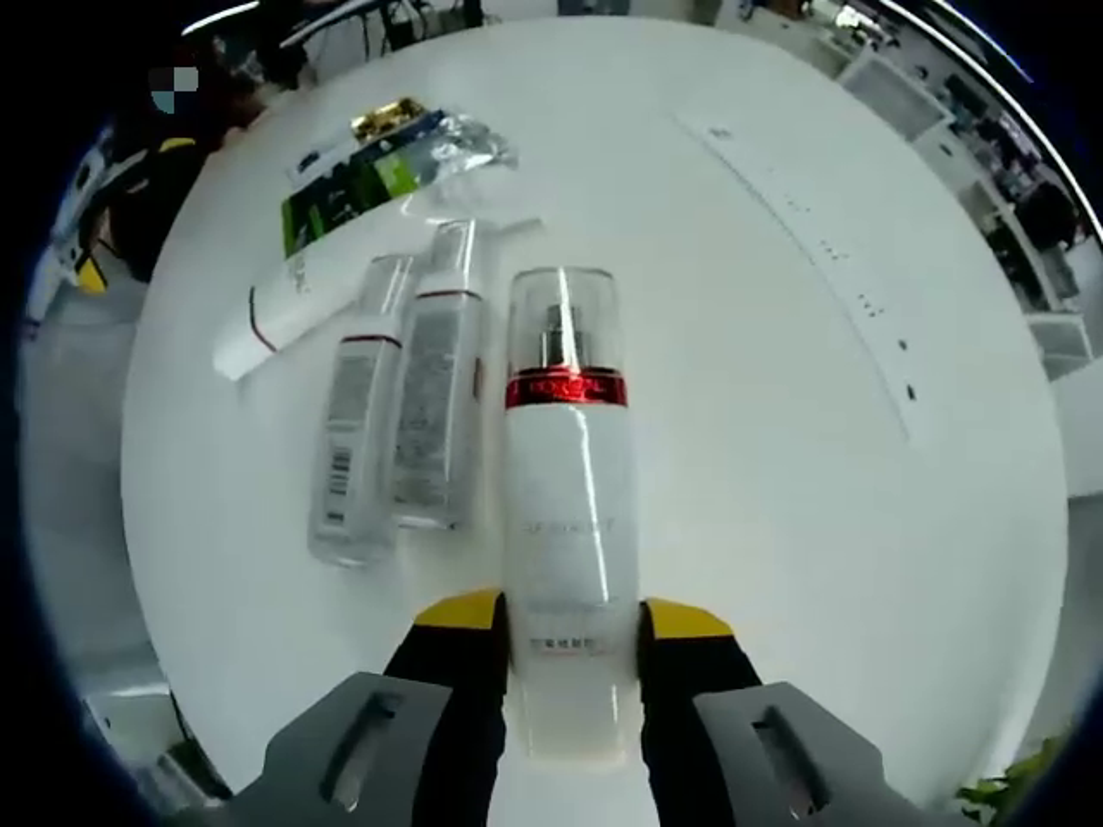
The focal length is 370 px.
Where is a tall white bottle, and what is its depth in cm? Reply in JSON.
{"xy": [564, 517], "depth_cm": 9.4}
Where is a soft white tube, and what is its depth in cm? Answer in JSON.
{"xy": [292, 309], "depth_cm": 12.5}
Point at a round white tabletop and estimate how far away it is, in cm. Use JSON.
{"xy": [829, 431], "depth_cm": 14.4}
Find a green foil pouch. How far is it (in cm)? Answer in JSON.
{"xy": [354, 183], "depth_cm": 16.9}
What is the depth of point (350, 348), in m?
0.116
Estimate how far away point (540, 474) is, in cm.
9.7
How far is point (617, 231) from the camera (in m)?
0.164
